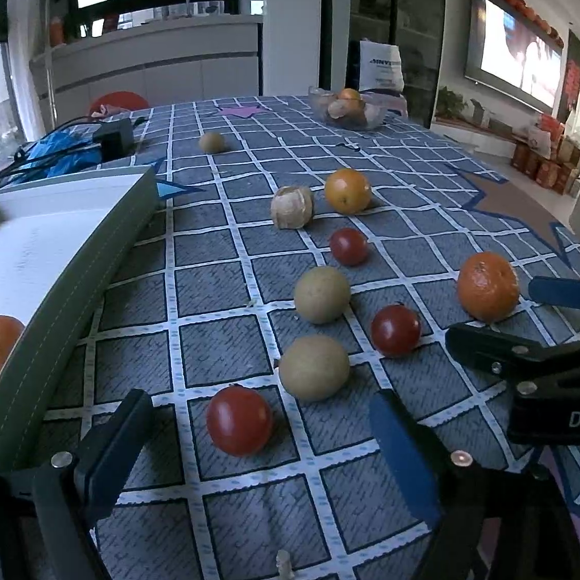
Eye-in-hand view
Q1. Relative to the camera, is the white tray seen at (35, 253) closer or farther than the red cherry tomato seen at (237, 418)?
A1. farther

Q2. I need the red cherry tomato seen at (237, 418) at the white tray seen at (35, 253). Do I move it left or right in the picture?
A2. left

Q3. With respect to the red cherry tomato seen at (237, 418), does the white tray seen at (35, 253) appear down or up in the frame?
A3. up

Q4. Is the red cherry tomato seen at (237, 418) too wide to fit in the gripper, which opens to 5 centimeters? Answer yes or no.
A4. no

